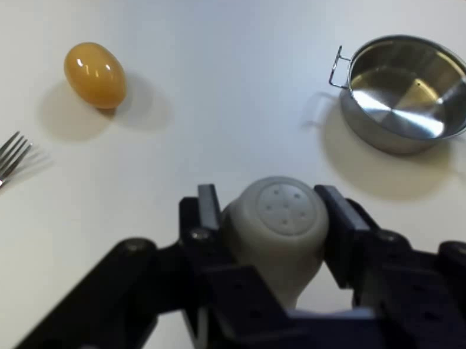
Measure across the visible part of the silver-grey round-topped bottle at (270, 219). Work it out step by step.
Physical span: about 3.4 cm
Endpoints: (243, 191), (318, 269)
Span in the image = sqrt((318 - 243)^2 + (269 - 191)^2) = 108 px
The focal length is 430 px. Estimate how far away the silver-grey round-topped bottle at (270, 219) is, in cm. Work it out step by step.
Distance from the camera = focal length * physical span / span in the image = 430 * 3.4 / 108 = 13.5 cm
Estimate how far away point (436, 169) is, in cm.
34.6
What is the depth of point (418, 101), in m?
0.370
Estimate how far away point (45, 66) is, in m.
0.387
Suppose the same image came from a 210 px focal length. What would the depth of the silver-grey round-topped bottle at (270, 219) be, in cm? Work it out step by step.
Distance from the camera = focal length * physical span / span in the image = 210 * 3.4 / 108 = 6.6 cm
